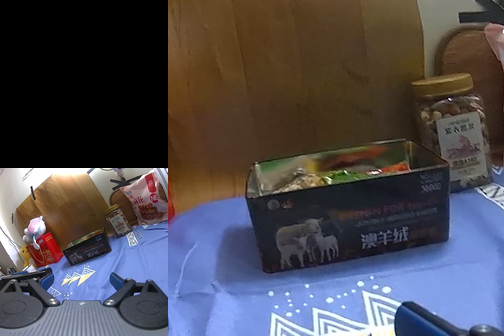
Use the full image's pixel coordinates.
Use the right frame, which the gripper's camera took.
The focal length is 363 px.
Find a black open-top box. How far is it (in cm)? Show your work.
Position in the image: (350, 218)
Edges: (250, 220), (448, 187)
Apparent size = √((448 - 250)² + (220 - 187)²) = 201 px
Actual size ≈ 20.0 cm
Depth = focal length · actual size / apparent size = 363 · 20.0 / 201 = 36.1 cm
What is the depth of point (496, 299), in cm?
26.3
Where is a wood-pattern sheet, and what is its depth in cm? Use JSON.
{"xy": [228, 34], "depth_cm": 46.5}
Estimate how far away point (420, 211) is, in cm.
34.5
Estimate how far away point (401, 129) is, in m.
0.534
